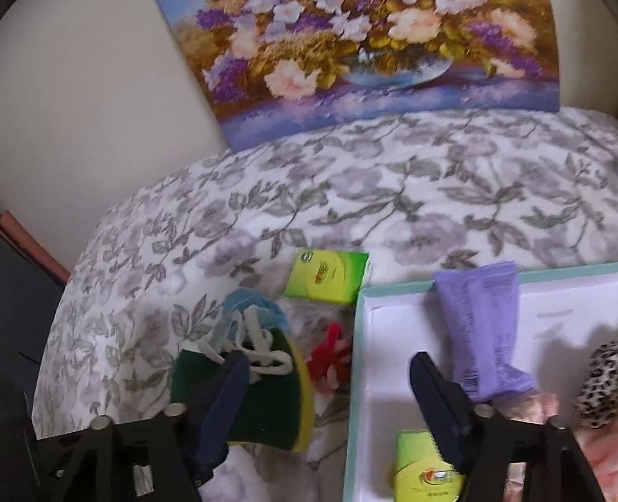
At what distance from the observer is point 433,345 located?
0.586 feet

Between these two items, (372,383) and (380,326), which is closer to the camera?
(372,383)

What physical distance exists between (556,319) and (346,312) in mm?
177

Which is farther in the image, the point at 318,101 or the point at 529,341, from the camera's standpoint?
the point at 318,101

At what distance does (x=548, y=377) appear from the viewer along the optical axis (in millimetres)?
126

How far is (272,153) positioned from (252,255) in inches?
8.18

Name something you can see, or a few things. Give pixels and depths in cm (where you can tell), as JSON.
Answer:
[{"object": "green tissue pack", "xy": [421, 481], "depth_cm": 9.8}, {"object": "purple tube", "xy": [485, 322], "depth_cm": 14.2}, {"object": "flower painting", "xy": [366, 37]}, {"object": "sponge", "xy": [271, 413], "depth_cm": 12.9}, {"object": "mask", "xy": [248, 318]}]

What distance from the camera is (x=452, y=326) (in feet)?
0.513

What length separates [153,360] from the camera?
10.52 inches

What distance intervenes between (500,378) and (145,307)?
378mm

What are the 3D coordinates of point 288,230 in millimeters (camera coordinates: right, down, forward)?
(-23, -22, 304)

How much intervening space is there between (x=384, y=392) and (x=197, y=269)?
0.818 feet

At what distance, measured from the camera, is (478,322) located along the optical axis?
144mm

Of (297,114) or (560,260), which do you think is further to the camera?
(297,114)

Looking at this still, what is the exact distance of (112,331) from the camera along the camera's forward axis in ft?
1.060

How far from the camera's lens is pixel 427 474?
0.327 feet

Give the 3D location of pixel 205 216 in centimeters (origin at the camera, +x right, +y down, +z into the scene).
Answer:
(-15.4, -5.3, 39.4)

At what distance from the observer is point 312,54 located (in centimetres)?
34.2
